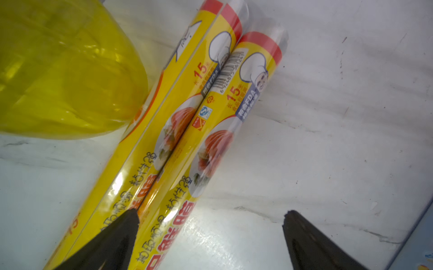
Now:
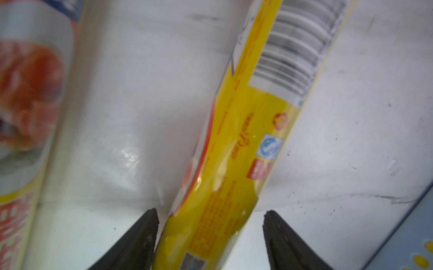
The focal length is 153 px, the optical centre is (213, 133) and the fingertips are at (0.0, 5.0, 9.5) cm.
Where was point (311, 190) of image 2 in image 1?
[313, 214]
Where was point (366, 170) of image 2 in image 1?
[354, 206]
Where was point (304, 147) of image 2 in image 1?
[307, 179]
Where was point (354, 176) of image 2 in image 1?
[345, 210]
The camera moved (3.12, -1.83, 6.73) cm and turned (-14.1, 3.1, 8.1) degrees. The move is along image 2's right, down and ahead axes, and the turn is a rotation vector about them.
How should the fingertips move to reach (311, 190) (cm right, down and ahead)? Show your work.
Same point in image 1: (313, 214)
Lens distortion: small, but non-square pixels can throw off triangulation
Estimated depth ≈ 12.1 cm
Right of the camera ≈ 7.8 cm
Down from the camera ≈ 4.3 cm
Offset = (right, down, depth) - fingertips = (7.8, 4.3, 12.1) - (0.0, 5.0, 9.5) = (7.8, -0.7, 2.6) cm
Would closing now pinch that exact spot? no
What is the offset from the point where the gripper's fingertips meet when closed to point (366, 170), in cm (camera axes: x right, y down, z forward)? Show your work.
Same point in image 1: (354, 206)
Lens distortion: small
With the camera's turn undone = (354, 206) rotated by (14.1, -3.1, -8.1) degrees = (337, 145)
Parallax in x = 337 - 366 = -29 px
Pixels from centre = 337 - 213 = 124 px
Depth = (focal length · move right - pixels from centre · move ahead) / parallax = (153 · 3.12 - 124 · 6.73) / (-29) = (477.36 - 834.52) / (-29) = -357.16 / (-29) = 12.3 cm
Right of the camera ≈ 12.4 cm
Down from the camera ≈ 2.8 cm
Offset = (right, down, depth) - fingertips = (12.4, 2.8, 12.3) - (0.0, 5.0, 9.5) = (12.4, -2.2, 2.8) cm
Would closing now pinch that exact spot? no
